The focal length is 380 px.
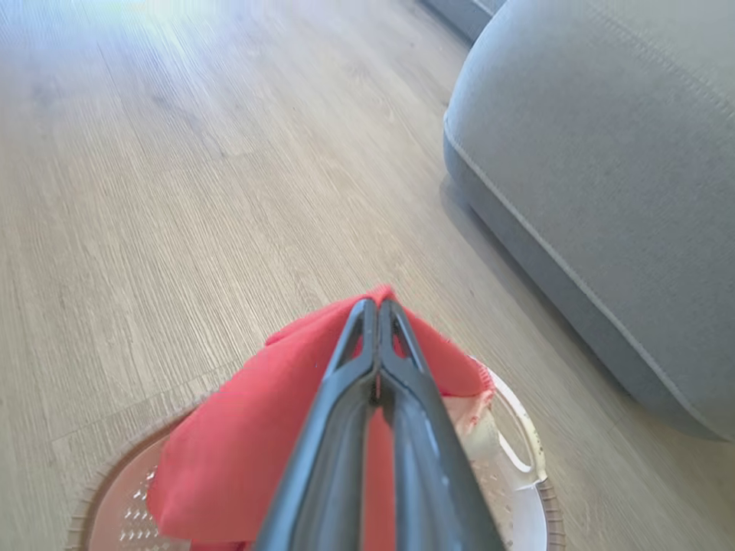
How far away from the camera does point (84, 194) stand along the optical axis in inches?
20.00

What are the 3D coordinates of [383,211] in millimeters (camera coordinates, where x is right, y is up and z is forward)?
(24, 104, 602)

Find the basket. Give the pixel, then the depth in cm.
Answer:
[520, 452], 29.2 cm

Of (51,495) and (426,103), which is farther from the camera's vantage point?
(426,103)

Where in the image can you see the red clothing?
(246, 444)

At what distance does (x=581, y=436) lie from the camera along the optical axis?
46.9 centimetres

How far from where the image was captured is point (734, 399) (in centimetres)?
34.5

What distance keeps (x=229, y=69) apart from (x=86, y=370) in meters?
0.581

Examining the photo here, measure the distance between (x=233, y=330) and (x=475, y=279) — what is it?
34.7cm

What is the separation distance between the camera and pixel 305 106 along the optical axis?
2.296 ft

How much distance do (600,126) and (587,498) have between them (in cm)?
42.3

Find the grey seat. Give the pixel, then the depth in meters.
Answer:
[666,190], 0.334 meters

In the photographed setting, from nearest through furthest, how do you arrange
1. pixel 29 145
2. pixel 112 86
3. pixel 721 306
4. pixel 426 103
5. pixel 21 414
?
pixel 721 306 → pixel 21 414 → pixel 29 145 → pixel 112 86 → pixel 426 103

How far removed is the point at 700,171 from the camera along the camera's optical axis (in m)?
0.309

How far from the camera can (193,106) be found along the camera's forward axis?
0.638 meters

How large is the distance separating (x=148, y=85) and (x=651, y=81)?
0.729m

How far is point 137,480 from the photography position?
0.244 meters

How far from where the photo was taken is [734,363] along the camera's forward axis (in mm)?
331

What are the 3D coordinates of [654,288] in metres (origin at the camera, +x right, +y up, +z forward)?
(0.297, -0.013, 0.370)

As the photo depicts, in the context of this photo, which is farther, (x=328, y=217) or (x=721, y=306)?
(x=328, y=217)
